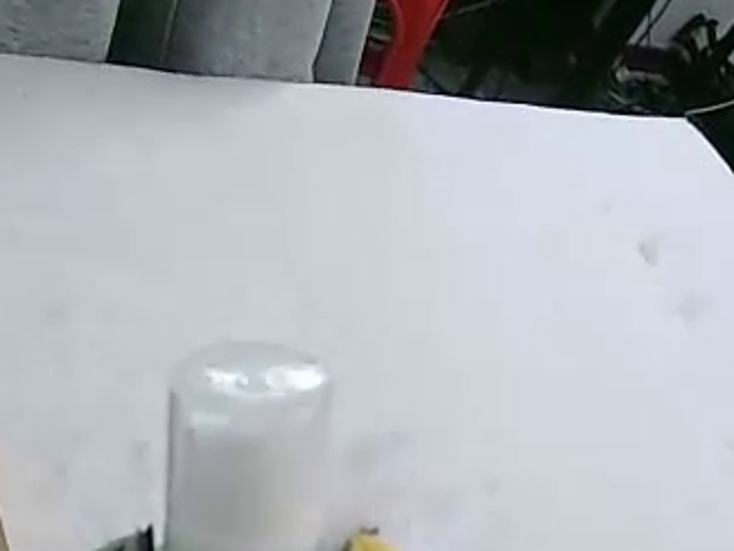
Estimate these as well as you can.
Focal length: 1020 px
Of the surface at (x=73, y=543) and the surface at (x=430, y=179), the one in front from the camera's view is the surface at (x=73, y=543).
The surface at (x=590, y=159) lies at a distance from the surface at (x=430, y=179) of about 11.8 cm.
The surface at (x=95, y=303) has a depth from the camera of 34.3 cm.
Along the camera's viewing axis, the surface at (x=378, y=515) is 32.9 cm out.
